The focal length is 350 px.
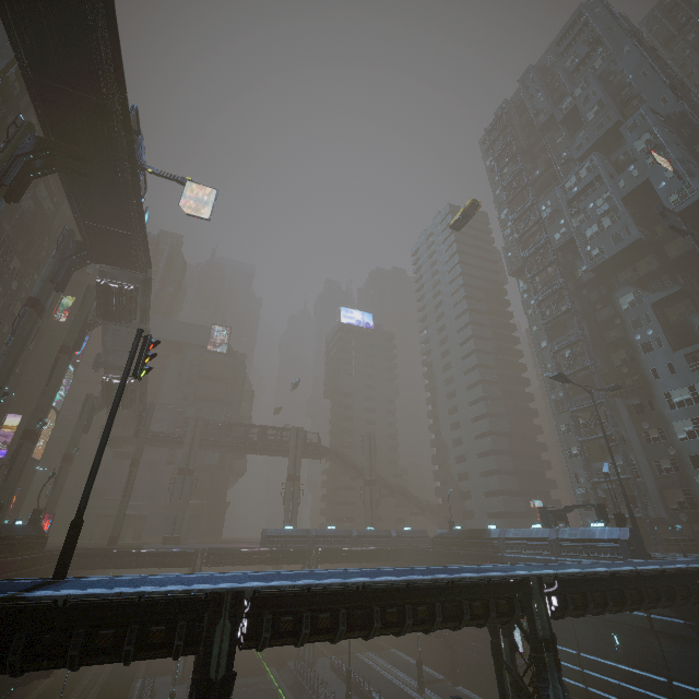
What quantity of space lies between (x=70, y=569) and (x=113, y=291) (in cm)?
2914

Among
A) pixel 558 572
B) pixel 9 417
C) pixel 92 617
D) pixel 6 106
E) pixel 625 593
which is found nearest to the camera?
pixel 92 617

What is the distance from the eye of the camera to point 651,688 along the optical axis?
21.5 meters

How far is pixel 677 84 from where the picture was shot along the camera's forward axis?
45.4 metres

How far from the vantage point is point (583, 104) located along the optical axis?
163ft

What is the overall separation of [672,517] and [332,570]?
120 ft

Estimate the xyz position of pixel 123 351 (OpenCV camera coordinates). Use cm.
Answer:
(-2815, 20, 4362)

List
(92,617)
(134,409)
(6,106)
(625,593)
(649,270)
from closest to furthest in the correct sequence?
(92,617), (625,593), (6,106), (649,270), (134,409)

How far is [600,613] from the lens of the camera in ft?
56.1

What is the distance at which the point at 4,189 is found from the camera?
2330 centimetres

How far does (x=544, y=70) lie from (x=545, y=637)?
79382 mm

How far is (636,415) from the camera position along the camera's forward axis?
37750 millimetres

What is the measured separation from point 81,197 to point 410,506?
221ft

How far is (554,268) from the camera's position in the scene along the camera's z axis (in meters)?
49.3

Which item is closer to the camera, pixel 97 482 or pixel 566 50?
pixel 566 50

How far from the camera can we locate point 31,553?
2816cm

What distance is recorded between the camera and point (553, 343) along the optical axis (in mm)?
45875

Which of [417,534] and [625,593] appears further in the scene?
[417,534]

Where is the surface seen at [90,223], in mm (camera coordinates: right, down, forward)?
(-23356, -11358, 31469)

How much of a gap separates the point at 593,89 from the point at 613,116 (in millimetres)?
7189

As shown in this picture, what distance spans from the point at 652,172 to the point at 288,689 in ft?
221

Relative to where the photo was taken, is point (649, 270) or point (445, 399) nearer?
point (649, 270)

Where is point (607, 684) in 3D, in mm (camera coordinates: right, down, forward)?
(17507, 22688, 23688)
